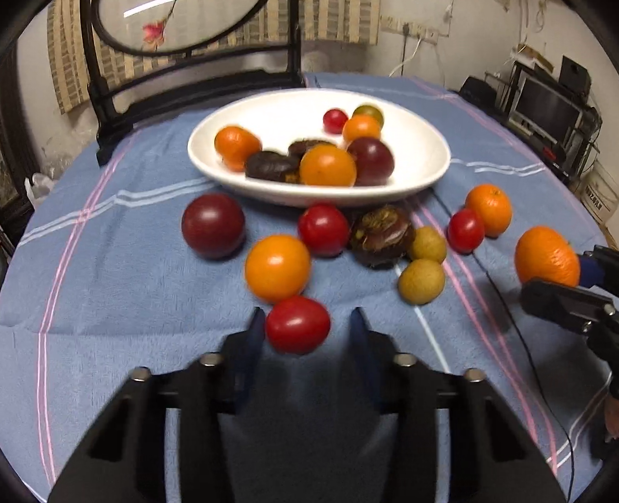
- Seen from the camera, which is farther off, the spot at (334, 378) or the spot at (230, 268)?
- the spot at (230, 268)
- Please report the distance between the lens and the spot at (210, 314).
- approx. 12.6 centimeters
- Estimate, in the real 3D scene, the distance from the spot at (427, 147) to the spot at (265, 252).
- approx. 20.8 centimeters
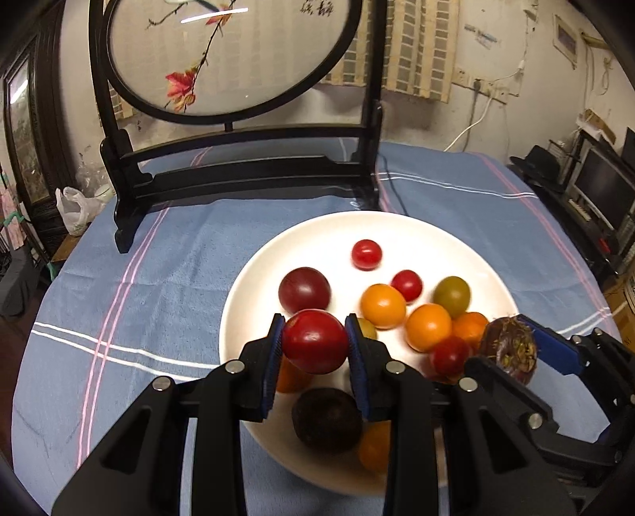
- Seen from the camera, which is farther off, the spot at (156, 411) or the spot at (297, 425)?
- the spot at (297, 425)
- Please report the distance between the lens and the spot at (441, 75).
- approx. 58.6 centimeters
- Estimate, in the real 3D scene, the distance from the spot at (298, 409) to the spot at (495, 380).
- approx. 11.0 centimeters
